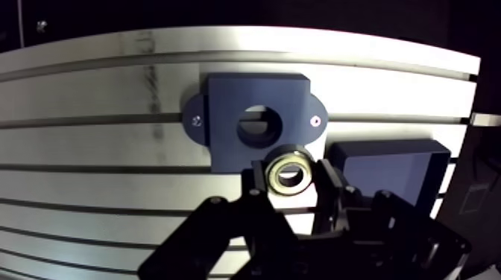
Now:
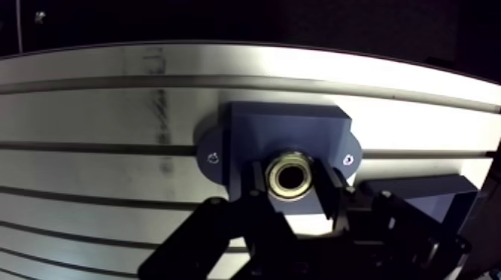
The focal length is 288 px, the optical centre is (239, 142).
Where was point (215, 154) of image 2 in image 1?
[197, 117]
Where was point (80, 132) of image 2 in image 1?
[83, 106]
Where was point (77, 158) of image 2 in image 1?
[80, 130]
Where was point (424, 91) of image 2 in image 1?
[386, 59]
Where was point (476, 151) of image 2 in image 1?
[449, 118]
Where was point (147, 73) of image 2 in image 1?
[139, 52]
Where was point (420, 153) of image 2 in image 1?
[389, 118]
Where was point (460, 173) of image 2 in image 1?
[432, 138]
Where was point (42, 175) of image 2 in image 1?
[48, 149]
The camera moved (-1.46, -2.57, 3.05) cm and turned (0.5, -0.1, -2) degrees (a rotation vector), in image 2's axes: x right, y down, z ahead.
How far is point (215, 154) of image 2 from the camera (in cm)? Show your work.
Match in image 1: (197, 117)
Lens distortion: small
Without the rotation = (197, 117) rotated by (-0.5, 0.1, 2) degrees = (198, 118)
Shift in y = 118 - 154 = -36 px
Pixels from centre = 118 - 142 = -24 px
Depth = (focal length · move down - pixels from centre · move ahead) / shift = (288 · (-2.57) - (-24) · 3.05) / (-36) = (-740.16 - (-73.2)) / (-36) = -666.96 / (-36) = 18.5 cm
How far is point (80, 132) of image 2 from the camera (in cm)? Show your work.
Match in image 1: (83, 106)
Lens distortion: too large to triangulate
Depth by eye ≈ 18.9 cm
